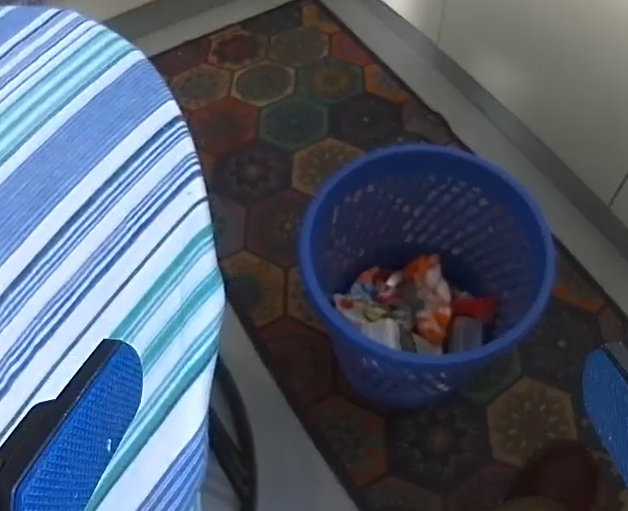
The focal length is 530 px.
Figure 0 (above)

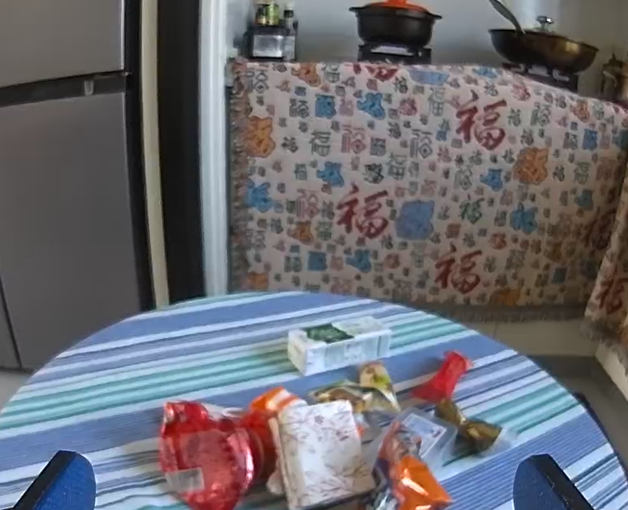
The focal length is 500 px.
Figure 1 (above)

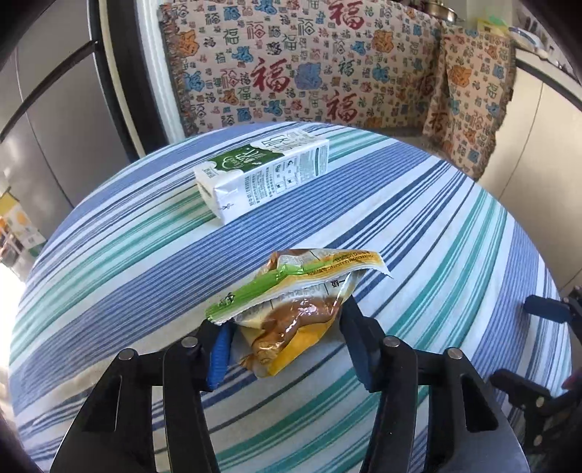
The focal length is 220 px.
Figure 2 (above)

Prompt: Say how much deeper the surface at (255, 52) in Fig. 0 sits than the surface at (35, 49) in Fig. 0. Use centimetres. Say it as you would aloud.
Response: sixty-six centimetres

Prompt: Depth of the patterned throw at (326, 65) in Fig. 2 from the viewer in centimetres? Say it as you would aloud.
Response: fifty-two centimetres

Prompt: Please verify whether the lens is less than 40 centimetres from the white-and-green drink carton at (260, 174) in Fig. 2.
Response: yes

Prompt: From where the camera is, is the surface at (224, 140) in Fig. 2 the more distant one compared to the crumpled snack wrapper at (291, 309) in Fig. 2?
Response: yes

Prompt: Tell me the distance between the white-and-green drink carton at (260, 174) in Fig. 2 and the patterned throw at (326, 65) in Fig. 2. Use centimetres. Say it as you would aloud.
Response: sixty-one centimetres

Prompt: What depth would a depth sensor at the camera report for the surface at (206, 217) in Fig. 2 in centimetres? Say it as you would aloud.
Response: seventeen centimetres

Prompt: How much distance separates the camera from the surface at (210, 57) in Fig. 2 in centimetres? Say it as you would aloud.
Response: forty-five centimetres

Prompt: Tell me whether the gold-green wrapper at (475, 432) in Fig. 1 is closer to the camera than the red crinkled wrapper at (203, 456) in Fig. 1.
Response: no

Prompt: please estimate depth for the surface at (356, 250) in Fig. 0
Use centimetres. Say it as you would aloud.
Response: sixty-two centimetres

